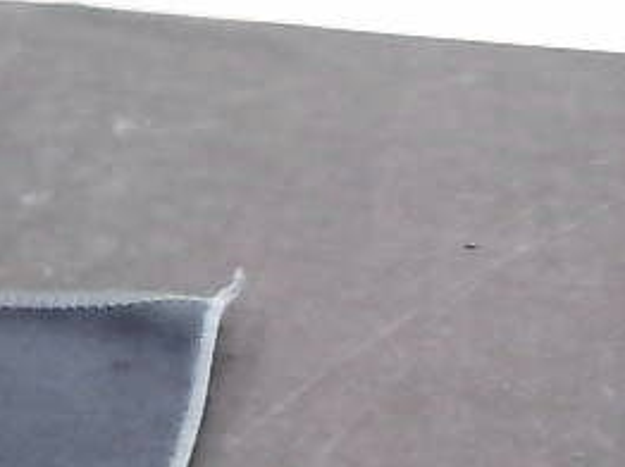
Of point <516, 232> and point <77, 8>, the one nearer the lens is point <516, 232>.
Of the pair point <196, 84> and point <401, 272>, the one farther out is point <196, 84>.
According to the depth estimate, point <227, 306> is 0.41 m from the camera.
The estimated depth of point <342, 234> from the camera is 0.46 m.
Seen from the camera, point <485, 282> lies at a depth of 0.43 m.
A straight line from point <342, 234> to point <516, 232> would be 0.08 m long.
